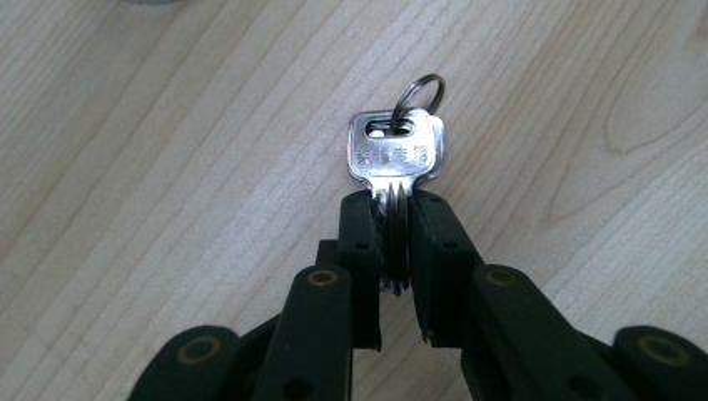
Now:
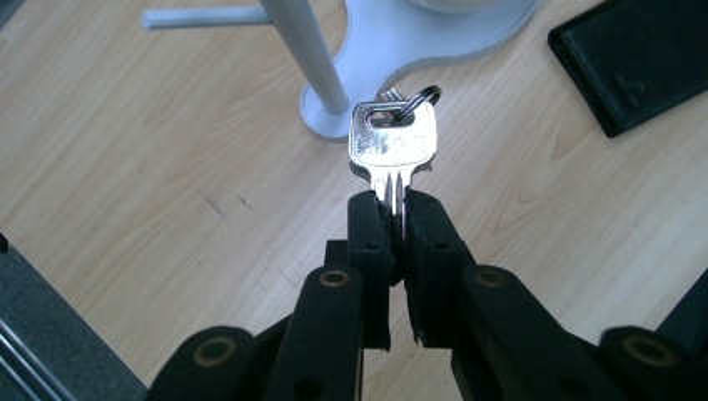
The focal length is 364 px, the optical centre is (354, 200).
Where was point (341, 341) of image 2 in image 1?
on the gripper
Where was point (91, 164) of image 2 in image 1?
out of view
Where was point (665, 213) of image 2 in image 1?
out of view
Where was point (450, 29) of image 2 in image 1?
out of view
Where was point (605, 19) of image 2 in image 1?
out of view
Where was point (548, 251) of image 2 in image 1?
[670, 272]
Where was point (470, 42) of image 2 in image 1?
out of view
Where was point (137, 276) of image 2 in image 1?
out of view
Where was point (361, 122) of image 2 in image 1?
moved
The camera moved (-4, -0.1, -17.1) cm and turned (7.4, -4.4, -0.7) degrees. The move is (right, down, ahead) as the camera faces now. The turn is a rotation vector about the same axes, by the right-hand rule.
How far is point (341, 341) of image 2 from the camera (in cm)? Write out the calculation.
Match in image 1: it moves with the camera, so can't triangulate
Estimated depth ~ 5.7 cm
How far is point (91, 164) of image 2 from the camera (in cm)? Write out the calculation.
Match in image 1: out of view, so can't triangulate
Estimated depth ~ 32.2 cm
